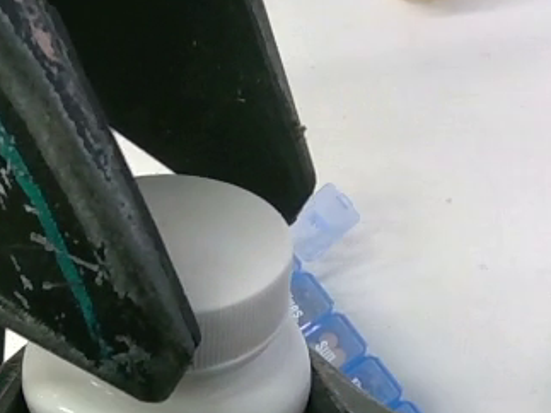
| far object pixel (x=502, y=285) vs pixel (x=219, y=122) | pixel (x=502, y=285) |
| pixel (x=116, y=154) z distance from camera | 7.2 cm |
| 3D distance between pixel (x=219, y=122) and pixel (x=16, y=311) | 5.2 cm |
| pixel (x=16, y=311) camera range | 7.9 cm |
| greater camera distance (pixel (x=145, y=236), pixel (x=401, y=405)) | pixel (x=401, y=405) |
| est. distance pixel (x=116, y=154) to pixel (x=401, y=405) | 29.8 cm |
